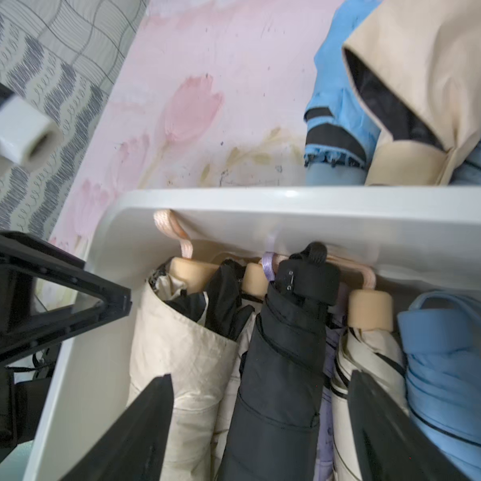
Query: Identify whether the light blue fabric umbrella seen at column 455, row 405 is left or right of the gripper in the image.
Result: right
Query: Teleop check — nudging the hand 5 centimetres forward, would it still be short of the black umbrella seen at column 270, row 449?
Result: nope
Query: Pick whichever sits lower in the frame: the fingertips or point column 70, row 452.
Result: point column 70, row 452
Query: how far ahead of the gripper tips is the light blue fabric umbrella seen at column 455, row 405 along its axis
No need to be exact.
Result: 0.03 metres
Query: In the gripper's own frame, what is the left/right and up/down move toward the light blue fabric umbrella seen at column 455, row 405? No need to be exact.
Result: right: 0.10 metres, then down: 0.05 metres
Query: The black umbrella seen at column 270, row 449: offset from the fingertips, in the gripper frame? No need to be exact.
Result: right: 0.01 metres, then down: 0.08 metres, then forward: 0.02 metres
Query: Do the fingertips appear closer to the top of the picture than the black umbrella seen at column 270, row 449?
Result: yep
